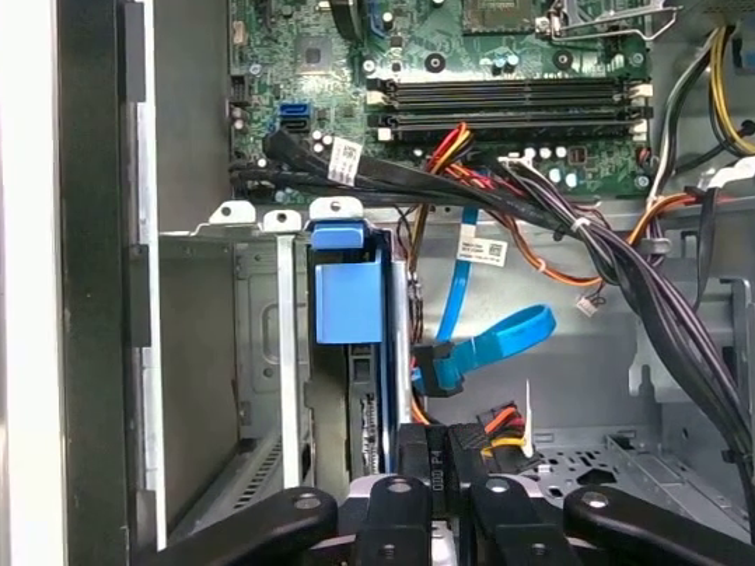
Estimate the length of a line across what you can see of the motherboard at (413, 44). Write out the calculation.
True size ~ 24.4 cm
Edge pixels: (230, 44), (646, 44)
Apparent size = 646 - 230 = 416 px
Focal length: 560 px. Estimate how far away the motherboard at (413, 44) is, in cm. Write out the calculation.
Depth = focal length * true size / apparent size = 560 * 24.4 / 416 = 32.8 cm
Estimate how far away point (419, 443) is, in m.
0.14
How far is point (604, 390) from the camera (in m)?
0.34
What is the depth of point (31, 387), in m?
0.34
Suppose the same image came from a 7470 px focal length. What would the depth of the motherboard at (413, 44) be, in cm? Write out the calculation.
Depth = focal length * true size / apparent size = 7470 * 24.4 / 416 = 438.1 cm
